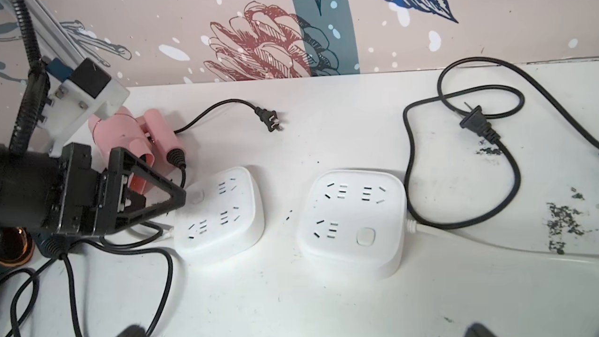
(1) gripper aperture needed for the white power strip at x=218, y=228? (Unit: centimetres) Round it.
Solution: 10 centimetres
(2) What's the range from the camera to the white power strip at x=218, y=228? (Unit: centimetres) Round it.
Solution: 34 centimetres
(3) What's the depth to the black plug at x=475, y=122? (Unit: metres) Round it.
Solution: 0.35 metres
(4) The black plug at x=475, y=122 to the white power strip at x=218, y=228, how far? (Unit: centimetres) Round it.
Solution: 30 centimetres
